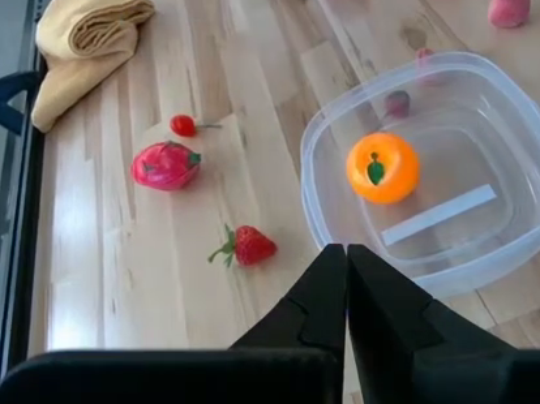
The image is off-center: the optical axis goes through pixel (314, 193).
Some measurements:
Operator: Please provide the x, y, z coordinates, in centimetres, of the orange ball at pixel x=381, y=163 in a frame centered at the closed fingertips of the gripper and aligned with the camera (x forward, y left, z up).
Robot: (20.2, -4.0, 4.0)
